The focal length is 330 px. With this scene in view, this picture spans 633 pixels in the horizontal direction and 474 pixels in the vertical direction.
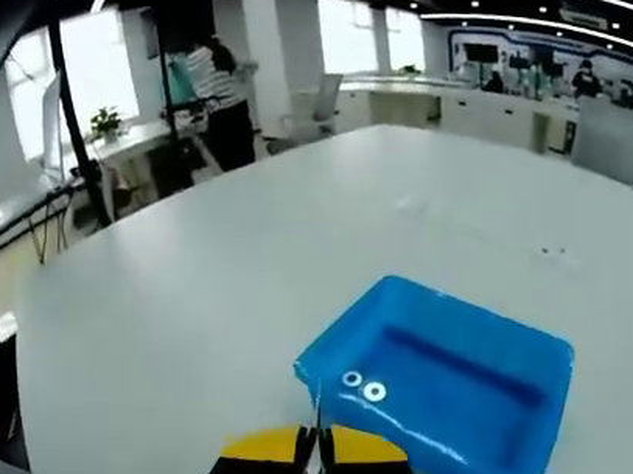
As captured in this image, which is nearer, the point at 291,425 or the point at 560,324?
the point at 291,425

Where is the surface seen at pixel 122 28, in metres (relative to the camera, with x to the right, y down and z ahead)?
(-2.364, -2.650, 2.936)

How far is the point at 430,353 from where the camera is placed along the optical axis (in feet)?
0.81

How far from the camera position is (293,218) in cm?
50.1

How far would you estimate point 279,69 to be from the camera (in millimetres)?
3078

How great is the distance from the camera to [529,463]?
11.6 cm

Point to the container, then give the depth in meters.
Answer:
[464,406], 0.200 meters

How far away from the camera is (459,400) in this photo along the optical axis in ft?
0.67

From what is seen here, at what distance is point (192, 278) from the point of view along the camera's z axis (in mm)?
384

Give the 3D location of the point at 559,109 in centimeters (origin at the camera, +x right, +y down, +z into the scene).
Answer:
(176.9, -98.1, 179.7)

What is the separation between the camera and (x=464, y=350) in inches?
9.12

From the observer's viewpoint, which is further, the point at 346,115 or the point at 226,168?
the point at 346,115

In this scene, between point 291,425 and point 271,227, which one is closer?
point 291,425

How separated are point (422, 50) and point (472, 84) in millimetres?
1820

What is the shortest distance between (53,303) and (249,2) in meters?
3.64

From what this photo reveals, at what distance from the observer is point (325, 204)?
53.8 centimetres

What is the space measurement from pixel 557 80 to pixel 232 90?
387.4 cm

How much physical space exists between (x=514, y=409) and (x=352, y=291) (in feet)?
0.65
